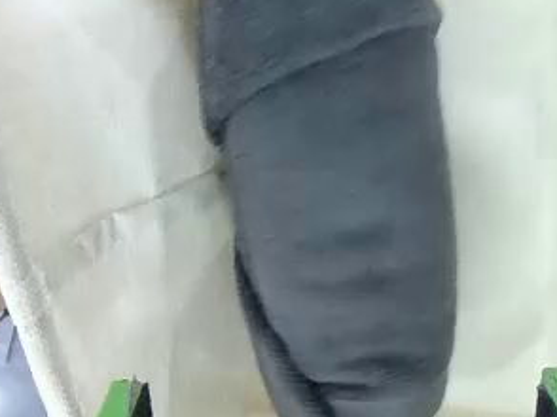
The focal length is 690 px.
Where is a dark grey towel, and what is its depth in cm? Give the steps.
Pixel: (330, 209)
Edge pixels: (224, 173), (447, 158)
Size in pixels = √((447 − 224)² + (173 − 158)²) = 224 px
Actual size ≈ 7.5 cm
Distance from the camera = focal length × actual size / size in pixels = 690 × 7.5 / 224 = 23.1 cm
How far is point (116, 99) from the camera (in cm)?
22.0
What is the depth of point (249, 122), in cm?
21.4
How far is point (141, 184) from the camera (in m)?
0.238
